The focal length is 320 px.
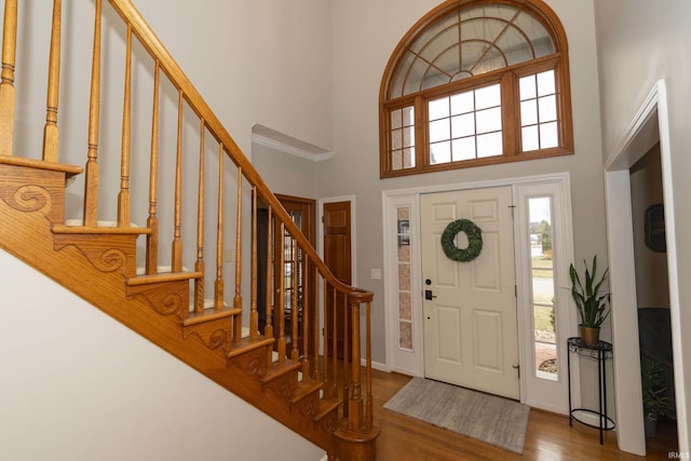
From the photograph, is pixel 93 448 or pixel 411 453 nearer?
pixel 93 448

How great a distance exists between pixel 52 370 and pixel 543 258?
3.39m

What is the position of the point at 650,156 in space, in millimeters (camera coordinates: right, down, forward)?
(2621, -640, 2727)

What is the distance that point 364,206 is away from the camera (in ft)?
13.0

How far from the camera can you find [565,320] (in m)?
2.80

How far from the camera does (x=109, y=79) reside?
218 centimetres

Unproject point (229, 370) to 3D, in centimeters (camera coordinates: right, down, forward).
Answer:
(-56, 67, 153)

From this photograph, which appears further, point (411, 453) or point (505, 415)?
point (505, 415)

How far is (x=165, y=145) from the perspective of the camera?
2.45m

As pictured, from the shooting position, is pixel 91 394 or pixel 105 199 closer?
pixel 91 394

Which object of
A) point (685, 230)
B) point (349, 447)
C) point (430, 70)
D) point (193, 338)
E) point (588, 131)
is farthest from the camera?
point (430, 70)

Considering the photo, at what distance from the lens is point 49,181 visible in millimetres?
1006

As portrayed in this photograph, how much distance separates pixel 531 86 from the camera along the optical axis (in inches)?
123

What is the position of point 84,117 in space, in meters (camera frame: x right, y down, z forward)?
(-1.72, -0.75, 2.09)

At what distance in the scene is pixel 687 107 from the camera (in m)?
1.04

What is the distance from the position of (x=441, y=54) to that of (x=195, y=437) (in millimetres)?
4141

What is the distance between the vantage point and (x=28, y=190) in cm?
97

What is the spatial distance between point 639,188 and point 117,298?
404cm

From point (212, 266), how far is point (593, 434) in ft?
11.1

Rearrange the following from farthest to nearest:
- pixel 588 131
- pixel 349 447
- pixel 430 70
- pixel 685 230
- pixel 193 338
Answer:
pixel 430 70 > pixel 588 131 > pixel 349 447 > pixel 193 338 > pixel 685 230

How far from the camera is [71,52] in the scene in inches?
80.2

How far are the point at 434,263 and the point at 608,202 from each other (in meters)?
1.60

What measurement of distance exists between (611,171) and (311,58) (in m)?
3.31
